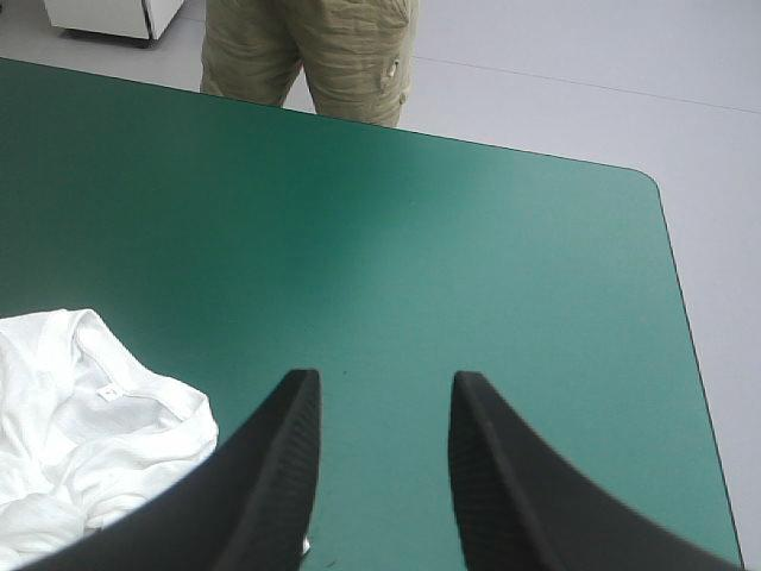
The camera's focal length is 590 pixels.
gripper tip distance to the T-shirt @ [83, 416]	44.2 cm
